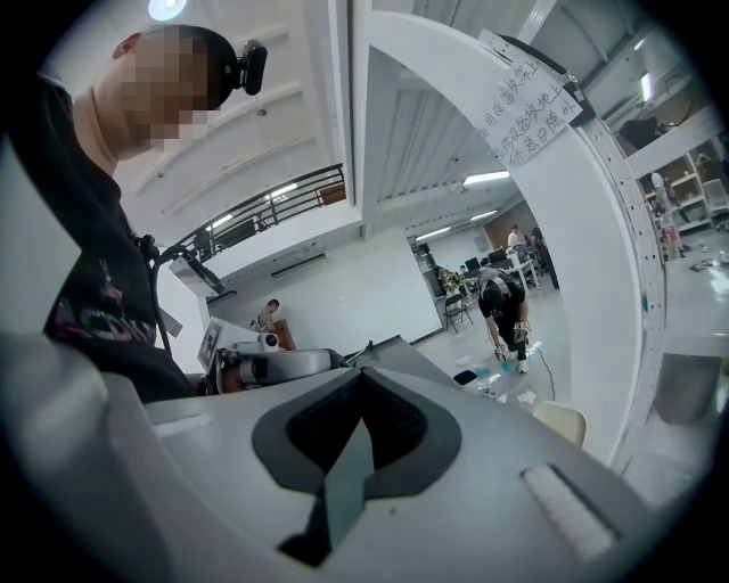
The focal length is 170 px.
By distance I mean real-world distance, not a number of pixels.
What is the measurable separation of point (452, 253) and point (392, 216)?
7.856 feet

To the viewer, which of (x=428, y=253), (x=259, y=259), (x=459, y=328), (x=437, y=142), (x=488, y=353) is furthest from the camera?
(x=428, y=253)

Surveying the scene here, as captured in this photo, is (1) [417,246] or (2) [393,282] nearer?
(2) [393,282]

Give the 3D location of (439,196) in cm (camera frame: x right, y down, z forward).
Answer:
(144.0, -174.2, 297.1)

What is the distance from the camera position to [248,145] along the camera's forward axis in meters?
3.205

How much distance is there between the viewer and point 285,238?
277.4cm

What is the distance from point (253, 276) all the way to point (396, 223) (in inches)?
148.72

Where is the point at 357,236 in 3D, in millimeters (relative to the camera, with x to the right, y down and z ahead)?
(-182, -1184, 3987)

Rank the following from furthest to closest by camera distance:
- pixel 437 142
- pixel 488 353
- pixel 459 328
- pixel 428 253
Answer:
pixel 428 253
pixel 459 328
pixel 488 353
pixel 437 142

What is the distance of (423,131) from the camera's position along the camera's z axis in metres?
1.535

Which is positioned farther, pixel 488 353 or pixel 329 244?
pixel 329 244

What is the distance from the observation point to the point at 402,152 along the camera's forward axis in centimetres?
182.4

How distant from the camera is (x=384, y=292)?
393.4 cm

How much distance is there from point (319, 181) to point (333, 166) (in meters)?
0.413

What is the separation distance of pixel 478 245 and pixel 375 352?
15.371 feet

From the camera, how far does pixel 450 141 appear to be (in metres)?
1.777

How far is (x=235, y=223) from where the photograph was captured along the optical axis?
2.996 metres

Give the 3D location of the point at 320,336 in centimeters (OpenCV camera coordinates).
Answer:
(-100.2, 114.5, 376.0)

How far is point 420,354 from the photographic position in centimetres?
258.9

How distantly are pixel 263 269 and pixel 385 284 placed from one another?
281.0 centimetres

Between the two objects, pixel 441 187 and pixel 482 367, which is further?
pixel 441 187

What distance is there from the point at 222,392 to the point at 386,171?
8.752ft

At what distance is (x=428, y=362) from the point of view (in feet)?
7.324
